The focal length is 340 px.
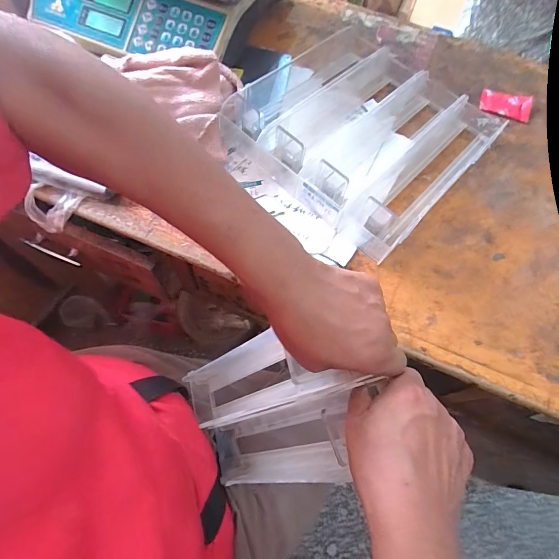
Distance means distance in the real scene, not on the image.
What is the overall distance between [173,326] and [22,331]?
794 millimetres

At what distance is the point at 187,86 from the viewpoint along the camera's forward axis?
0.406 m

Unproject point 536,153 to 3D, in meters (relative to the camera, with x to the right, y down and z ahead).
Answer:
(0.375, -0.184, 0.502)

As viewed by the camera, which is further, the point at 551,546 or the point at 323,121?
the point at 551,546

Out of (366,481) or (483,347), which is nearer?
(366,481)

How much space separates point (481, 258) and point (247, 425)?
35.2 centimetres

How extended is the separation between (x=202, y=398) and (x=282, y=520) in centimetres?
17.5

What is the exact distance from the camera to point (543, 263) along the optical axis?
0.413 meters

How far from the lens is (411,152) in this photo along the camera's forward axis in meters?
0.464

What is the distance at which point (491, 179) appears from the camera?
1.547ft

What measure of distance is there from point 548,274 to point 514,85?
1.223 feet

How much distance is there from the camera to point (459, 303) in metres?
0.380

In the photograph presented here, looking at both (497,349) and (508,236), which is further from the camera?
(508,236)

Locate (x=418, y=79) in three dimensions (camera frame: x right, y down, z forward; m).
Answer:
(0.195, -0.281, 0.483)

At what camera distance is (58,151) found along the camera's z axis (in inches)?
7.99

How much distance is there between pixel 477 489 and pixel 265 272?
1.145 m

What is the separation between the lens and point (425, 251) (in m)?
0.409

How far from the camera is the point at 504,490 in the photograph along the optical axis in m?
1.001

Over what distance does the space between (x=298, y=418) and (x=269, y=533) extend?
0.490 ft

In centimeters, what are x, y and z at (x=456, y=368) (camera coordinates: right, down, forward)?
(18.0, 9.0, 34.9)

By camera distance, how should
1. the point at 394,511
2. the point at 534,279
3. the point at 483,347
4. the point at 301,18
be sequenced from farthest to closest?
the point at 301,18
the point at 534,279
the point at 483,347
the point at 394,511

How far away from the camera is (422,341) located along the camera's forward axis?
359 mm

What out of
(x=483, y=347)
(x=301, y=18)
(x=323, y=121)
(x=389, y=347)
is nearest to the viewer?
(x=389, y=347)
